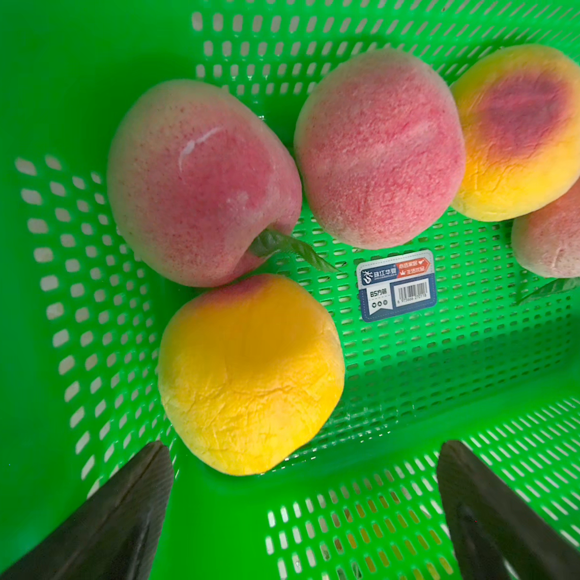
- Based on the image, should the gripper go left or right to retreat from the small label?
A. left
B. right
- A
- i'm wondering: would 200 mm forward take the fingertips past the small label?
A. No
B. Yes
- B
